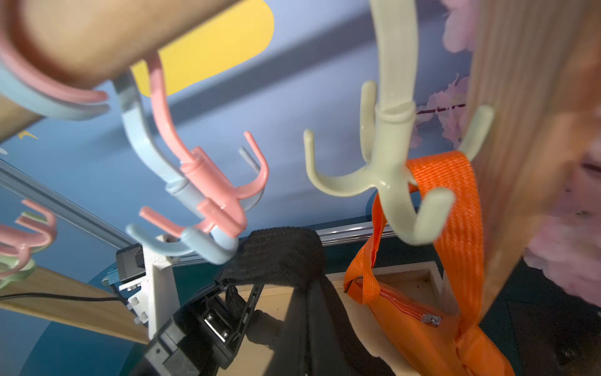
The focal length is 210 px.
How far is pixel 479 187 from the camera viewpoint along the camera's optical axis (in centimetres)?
11.0

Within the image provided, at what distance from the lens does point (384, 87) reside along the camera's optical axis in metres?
0.08

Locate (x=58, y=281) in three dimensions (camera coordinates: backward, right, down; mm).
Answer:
(-311, -357, 142)

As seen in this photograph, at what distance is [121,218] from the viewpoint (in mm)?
630

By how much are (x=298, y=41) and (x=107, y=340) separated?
0.87 meters

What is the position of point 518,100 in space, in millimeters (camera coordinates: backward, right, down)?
(-72, 75, -25)

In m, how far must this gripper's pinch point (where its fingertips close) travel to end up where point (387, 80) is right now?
0.09

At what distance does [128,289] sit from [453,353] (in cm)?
33.8

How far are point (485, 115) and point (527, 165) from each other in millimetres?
23

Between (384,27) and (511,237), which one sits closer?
(384,27)

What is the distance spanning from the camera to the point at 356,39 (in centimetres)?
28.9

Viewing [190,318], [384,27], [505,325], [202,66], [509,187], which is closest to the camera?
[384,27]

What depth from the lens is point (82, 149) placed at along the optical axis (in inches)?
18.04

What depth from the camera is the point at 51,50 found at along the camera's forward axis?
6.6 cm

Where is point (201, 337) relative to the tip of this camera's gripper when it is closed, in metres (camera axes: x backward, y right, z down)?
(-0.106, -0.099, 0.090)

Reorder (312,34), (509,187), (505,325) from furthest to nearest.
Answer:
(505,325), (312,34), (509,187)

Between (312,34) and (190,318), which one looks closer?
(190,318)

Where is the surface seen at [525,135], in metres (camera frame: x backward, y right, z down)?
(-0.073, 0.078, -0.014)

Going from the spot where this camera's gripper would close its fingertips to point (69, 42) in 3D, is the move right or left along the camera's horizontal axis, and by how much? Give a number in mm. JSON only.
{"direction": "left", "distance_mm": 76}

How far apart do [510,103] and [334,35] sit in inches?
10.47

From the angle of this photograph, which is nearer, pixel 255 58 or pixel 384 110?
pixel 384 110

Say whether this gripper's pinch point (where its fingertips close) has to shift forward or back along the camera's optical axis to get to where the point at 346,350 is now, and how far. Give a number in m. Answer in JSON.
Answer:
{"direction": "back", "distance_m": 0.034}

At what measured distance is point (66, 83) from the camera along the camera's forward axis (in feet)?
0.25

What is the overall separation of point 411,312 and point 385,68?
28.1 cm

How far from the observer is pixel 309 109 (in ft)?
1.19

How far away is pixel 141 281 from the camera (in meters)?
0.23

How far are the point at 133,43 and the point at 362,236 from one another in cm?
54.5
